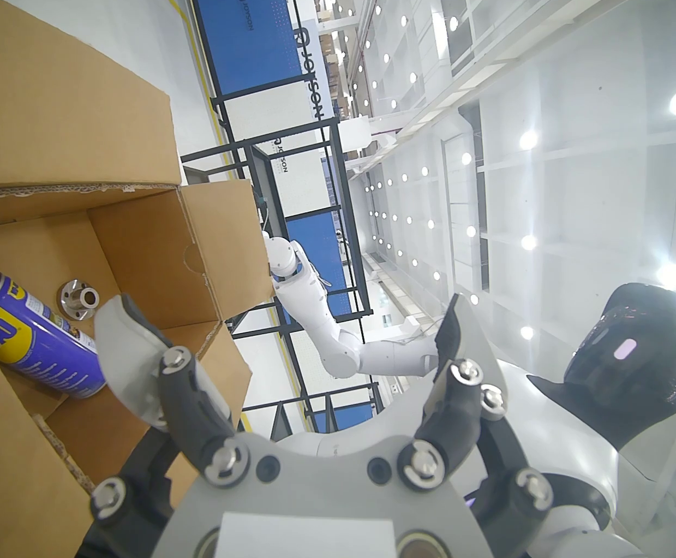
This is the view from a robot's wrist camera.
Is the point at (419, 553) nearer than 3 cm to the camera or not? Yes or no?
No.
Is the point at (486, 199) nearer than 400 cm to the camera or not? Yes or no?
No.
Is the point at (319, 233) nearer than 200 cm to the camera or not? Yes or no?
No.
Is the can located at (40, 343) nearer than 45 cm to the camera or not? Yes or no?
Yes.
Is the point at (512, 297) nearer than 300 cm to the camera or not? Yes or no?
No.
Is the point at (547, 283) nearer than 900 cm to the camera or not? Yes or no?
Yes.
